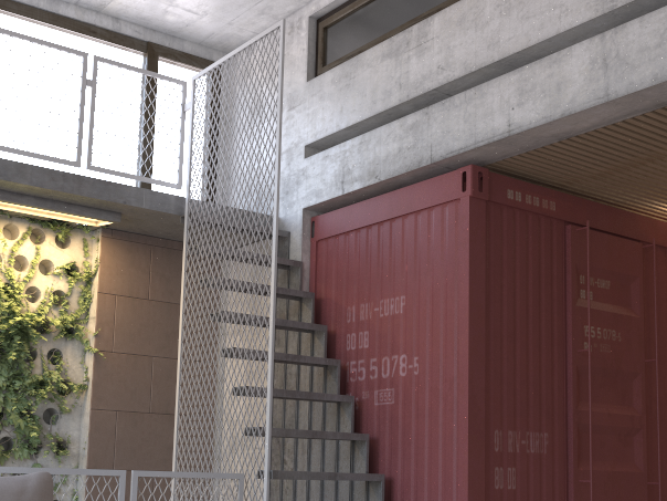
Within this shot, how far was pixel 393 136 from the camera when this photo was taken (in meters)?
7.48

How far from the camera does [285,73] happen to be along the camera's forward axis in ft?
29.2

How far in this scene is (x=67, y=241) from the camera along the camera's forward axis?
8481 mm

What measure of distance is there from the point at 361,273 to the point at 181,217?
5.15 feet

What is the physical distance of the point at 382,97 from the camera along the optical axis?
7.67 meters

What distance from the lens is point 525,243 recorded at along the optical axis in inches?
282

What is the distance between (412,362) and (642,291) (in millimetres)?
2123

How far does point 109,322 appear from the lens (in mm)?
8316

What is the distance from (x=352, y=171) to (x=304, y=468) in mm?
2416

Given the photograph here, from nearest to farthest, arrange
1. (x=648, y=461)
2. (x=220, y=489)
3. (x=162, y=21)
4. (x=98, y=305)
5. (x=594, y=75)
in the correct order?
(x=594, y=75) < (x=220, y=489) < (x=648, y=461) < (x=98, y=305) < (x=162, y=21)

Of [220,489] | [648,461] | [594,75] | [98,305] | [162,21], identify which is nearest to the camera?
[594,75]

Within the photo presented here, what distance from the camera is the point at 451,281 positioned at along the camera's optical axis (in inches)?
271

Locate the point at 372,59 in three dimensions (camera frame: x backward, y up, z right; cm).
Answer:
(-785, 151, 31)

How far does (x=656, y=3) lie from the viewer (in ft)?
19.4

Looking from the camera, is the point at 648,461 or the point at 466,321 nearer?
the point at 466,321

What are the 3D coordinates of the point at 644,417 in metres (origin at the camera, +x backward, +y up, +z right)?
(-7.63, -1.32, 2.45)

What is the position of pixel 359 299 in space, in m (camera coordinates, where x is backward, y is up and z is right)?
(-7.68, -0.39, 0.20)

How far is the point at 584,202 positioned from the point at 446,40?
1.67m

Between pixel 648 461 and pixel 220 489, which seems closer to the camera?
pixel 220 489

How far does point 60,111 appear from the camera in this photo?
28.3 ft

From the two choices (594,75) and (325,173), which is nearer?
(594,75)

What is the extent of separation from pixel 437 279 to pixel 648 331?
2080 mm

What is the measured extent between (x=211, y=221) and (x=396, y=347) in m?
1.73
